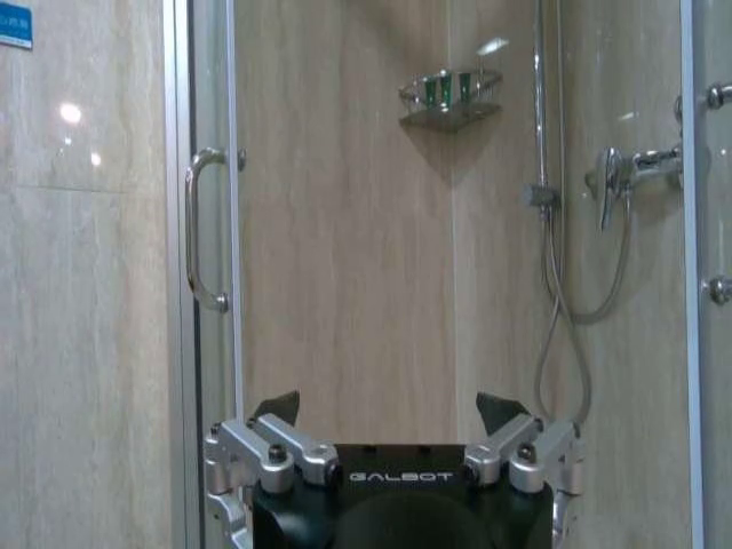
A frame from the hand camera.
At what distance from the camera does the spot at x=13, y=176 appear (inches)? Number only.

28.2

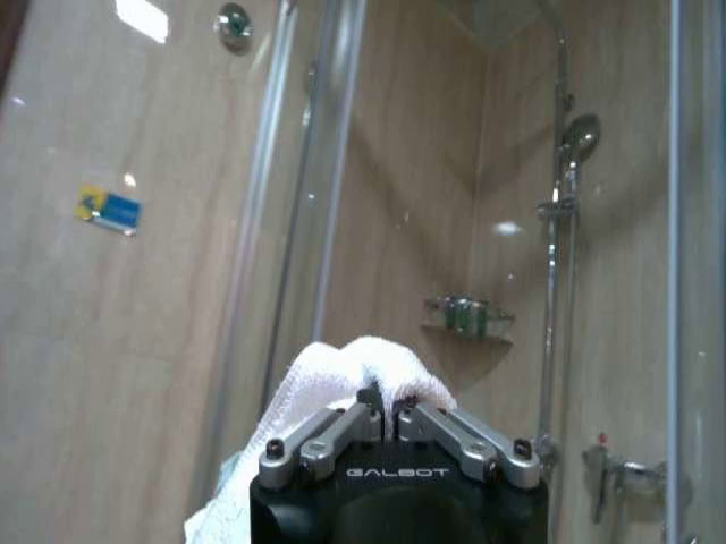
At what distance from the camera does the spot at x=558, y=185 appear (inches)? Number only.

40.9

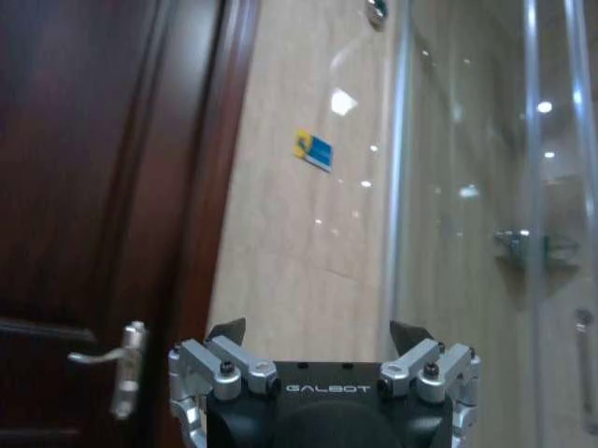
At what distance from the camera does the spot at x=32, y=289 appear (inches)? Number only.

22.4

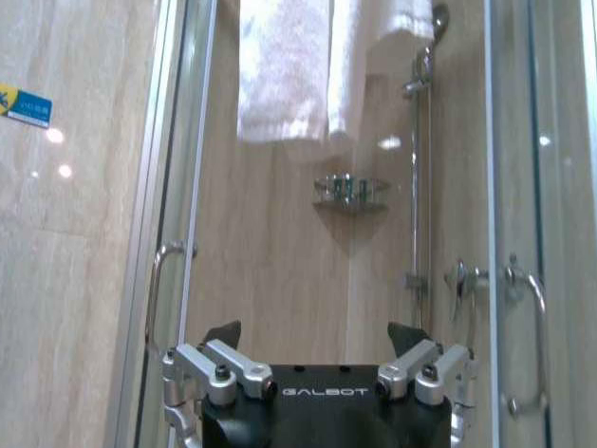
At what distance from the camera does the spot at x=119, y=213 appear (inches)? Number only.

35.5

